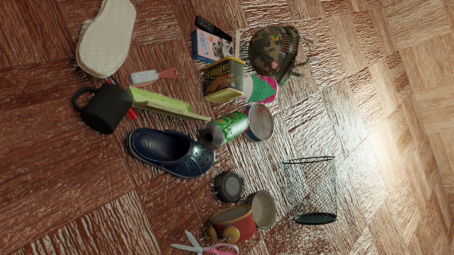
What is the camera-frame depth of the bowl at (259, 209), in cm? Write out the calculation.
Edge pixels: (250, 193), (270, 226)
True span parallel to the image plane: about 11.8 cm
Span in the image = sqrt((270 - 250)^2 + (226 - 193)^2) = 39 px
Focal length: about 330 px
Depth = focal length * true span / span in the image = 330 * 11.8 / 39 = 99.8 cm
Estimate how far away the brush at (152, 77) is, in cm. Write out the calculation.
Edge pixels: (126, 81), (179, 72)
True span parallel to the image plane: about 14.3 cm
Span in the image = sqrt((179 - 126)^2 + (81 - 72)^2) = 54 px
Depth = focal length * true span / span in the image = 330 * 14.3 / 54 = 87.4 cm
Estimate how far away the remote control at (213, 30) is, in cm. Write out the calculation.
Edge pixels: (195, 17), (231, 41)
True span parallel to the image plane: about 14.2 cm
Span in the image = sqrt((231 - 195)^2 + (41 - 17)^2) = 43 px
Depth = focal length * true span / span in the image = 330 * 14.2 / 43 = 109.0 cm
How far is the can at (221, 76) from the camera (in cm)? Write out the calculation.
Edge pixels: (224, 57), (224, 101)
True span parallel to the image plane: about 13.1 cm
Span in the image = 101 - 57 = 44 px
Depth = focal length * true span / span in the image = 330 * 13.1 / 44 = 98.2 cm
